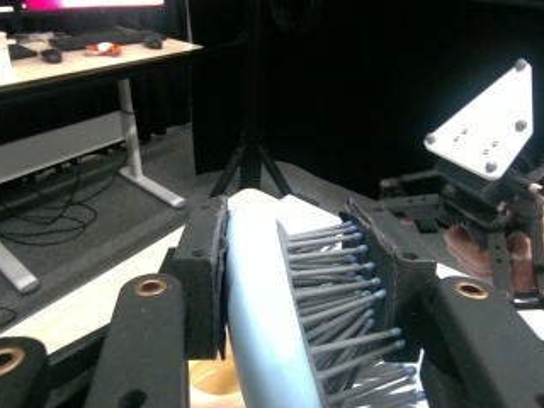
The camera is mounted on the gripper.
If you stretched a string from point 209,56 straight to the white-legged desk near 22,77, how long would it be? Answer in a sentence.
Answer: The vector from point 209,56 to the white-legged desk near 22,77 has a length of 0.62 m.
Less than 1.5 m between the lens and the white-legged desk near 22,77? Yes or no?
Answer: yes
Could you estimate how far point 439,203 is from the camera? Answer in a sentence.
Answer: The distance from the camera to point 439,203 is 0.28 m.
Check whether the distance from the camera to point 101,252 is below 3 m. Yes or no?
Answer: yes
